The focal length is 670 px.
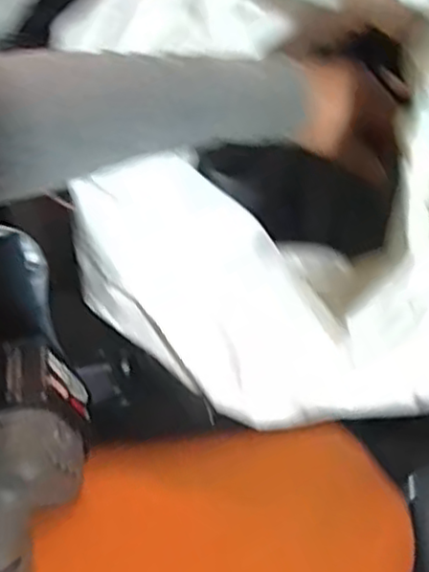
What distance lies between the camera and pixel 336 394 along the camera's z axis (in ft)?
1.457

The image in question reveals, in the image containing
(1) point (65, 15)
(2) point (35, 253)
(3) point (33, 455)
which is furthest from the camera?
(2) point (35, 253)

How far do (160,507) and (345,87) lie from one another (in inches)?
12.60

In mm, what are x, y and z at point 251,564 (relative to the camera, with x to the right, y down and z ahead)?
(27, 188, 480)

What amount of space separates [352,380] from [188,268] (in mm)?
134

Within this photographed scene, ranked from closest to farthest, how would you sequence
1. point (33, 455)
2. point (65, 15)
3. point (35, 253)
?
1. point (33, 455)
2. point (65, 15)
3. point (35, 253)

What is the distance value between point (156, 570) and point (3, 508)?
0.118 metres

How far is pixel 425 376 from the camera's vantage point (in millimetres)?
441

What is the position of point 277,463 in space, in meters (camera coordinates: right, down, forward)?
(0.046, 0.125, 0.493)

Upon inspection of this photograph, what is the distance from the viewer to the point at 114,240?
46.8 cm

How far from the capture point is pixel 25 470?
419 mm

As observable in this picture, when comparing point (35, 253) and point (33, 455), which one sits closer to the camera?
point (33, 455)

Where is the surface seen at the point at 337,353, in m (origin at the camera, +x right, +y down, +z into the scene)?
(0.082, 0.043, 0.446)

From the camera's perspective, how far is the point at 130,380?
0.665m

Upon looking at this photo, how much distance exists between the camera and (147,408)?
26.08 inches

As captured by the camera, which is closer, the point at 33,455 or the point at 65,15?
the point at 33,455

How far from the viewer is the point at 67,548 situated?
1.527ft

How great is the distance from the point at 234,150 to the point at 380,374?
32.5cm

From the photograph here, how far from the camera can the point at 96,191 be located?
461 mm

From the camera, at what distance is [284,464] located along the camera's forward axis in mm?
492

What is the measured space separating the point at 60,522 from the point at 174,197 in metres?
0.226

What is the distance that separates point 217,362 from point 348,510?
14.2 cm
